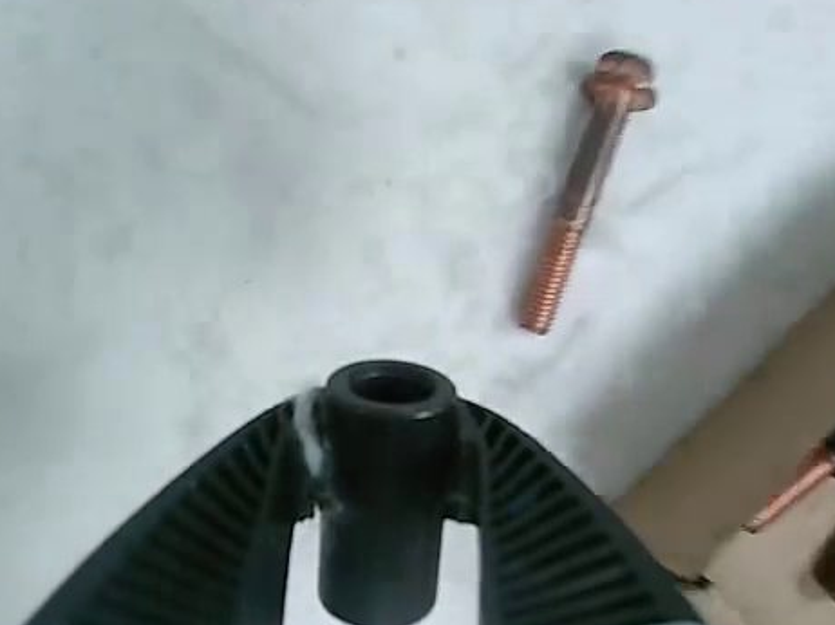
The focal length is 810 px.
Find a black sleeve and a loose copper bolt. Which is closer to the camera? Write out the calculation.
Black sleeve: at (389, 492), depth: about 11.7 cm
Loose copper bolt: at (582, 192), depth: about 19.5 cm
Depths: 11.7 < 19.5
Answer: black sleeve
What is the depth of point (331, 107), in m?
0.190
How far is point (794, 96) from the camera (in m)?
0.216
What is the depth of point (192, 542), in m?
0.096
